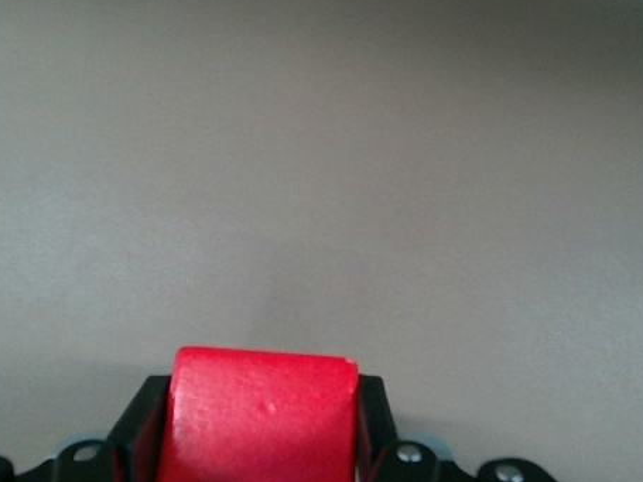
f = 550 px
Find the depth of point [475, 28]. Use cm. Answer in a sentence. The z-distance from the camera to point [475, 28] is 31.7 centimetres.
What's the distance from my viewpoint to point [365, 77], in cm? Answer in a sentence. In this image, the depth of point [365, 77] is roughly 30.8 centimetres.
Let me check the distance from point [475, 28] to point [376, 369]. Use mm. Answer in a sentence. The real-world distance between point [475, 28] and point [376, 369] is approximately 203 millimetres.
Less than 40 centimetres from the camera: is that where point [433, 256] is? Yep
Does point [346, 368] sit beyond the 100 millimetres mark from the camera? Yep
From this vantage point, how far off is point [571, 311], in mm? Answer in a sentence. Point [571, 311] is at a depth of 285 millimetres.
